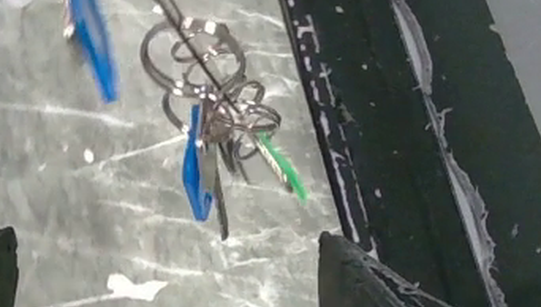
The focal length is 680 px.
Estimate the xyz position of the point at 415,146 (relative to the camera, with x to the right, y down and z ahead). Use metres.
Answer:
(0.081, -0.004, 0.402)

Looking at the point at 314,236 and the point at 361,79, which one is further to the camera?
the point at 361,79

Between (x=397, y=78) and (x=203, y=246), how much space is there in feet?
0.498

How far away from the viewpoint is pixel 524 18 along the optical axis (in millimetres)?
426

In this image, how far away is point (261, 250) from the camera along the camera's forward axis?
0.384m

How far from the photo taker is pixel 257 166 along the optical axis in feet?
1.307

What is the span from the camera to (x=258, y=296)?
376mm

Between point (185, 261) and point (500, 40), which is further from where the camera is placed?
point (500, 40)

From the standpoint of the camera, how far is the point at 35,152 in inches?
15.74

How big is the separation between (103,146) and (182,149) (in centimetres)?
4.8

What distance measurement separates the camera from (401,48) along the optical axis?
16.63 inches

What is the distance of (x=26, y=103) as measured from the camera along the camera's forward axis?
0.409 m

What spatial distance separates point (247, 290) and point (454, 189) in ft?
0.420

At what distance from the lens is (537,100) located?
40.9 centimetres

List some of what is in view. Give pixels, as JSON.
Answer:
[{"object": "keyring", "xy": [211, 105]}]

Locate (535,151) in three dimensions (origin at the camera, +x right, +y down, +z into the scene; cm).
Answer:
(14.6, -0.1, 39.9)

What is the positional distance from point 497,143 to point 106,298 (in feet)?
0.775

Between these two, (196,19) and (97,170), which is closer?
(97,170)
